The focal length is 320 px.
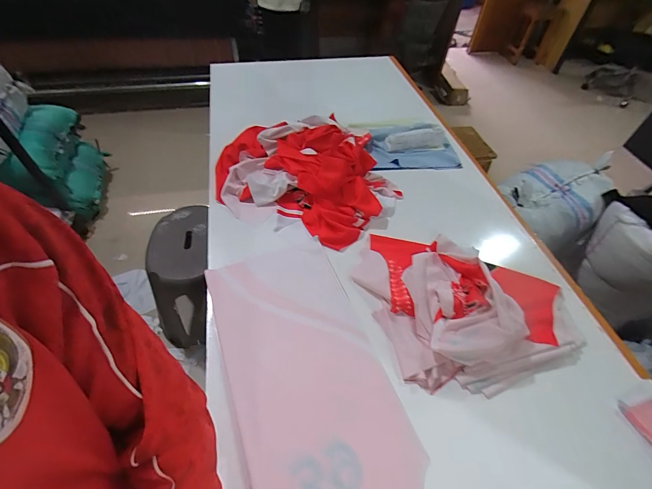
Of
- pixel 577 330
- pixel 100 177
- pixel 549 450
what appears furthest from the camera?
pixel 100 177

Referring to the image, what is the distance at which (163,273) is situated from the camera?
1124 mm

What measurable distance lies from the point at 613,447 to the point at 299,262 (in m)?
0.640

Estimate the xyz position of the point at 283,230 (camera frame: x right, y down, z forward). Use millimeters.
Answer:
(-103, -34, 789)

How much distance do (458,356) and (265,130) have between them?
2.509 feet

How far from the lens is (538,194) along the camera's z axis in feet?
3.576

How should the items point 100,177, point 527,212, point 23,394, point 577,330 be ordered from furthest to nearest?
1. point 100,177
2. point 527,212
3. point 577,330
4. point 23,394

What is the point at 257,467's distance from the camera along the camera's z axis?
0.499 m

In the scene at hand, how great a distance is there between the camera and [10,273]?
0.193 meters

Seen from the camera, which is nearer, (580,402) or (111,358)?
(111,358)

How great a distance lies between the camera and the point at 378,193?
0.842m

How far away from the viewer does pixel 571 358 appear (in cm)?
60.8

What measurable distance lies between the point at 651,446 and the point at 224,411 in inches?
27.50

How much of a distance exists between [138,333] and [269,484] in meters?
0.344

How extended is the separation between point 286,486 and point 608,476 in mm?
504

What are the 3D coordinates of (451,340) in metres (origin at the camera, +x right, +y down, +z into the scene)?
(0.223, 0.172, 0.577)

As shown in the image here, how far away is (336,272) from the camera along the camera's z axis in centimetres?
71.7

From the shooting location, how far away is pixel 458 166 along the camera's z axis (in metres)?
0.936

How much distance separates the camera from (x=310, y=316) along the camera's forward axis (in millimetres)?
659

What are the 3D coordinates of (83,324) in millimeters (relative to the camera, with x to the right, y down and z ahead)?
(-178, 59, 237)

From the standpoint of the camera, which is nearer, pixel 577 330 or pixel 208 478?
pixel 208 478

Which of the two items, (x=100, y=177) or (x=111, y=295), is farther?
(x=100, y=177)

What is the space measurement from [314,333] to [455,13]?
2.074 meters
